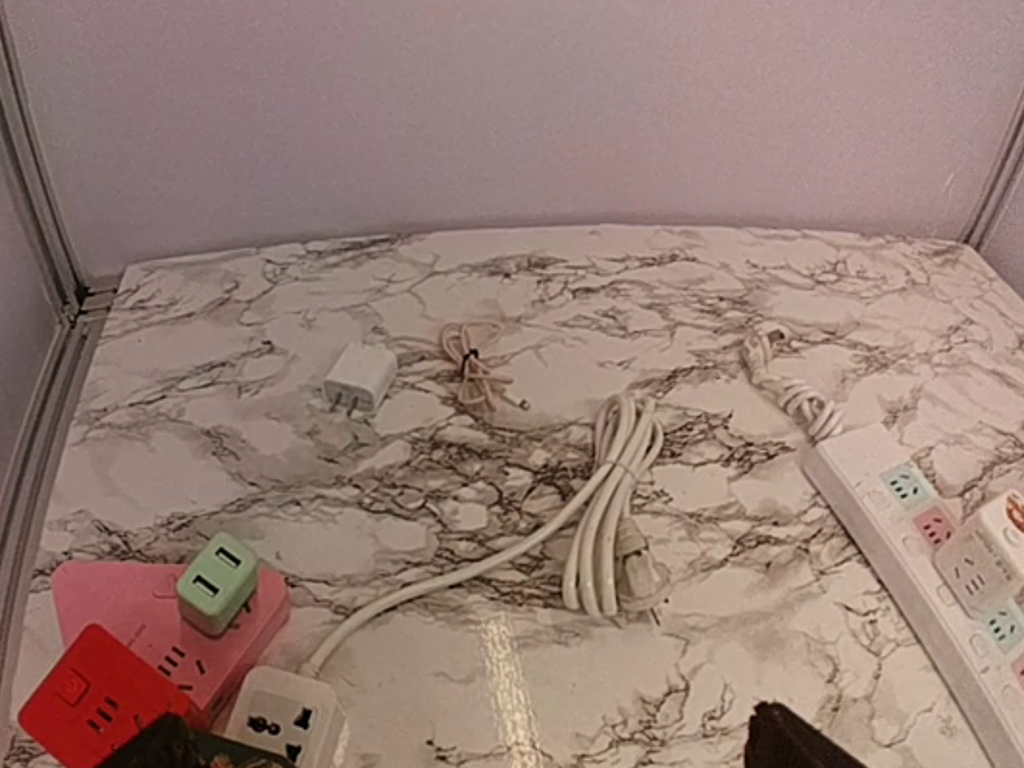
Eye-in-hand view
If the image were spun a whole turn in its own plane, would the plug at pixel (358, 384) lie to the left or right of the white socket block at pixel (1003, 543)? Left
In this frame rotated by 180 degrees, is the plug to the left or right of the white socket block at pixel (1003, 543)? Right
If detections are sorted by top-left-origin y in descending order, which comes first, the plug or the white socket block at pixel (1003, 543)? The white socket block
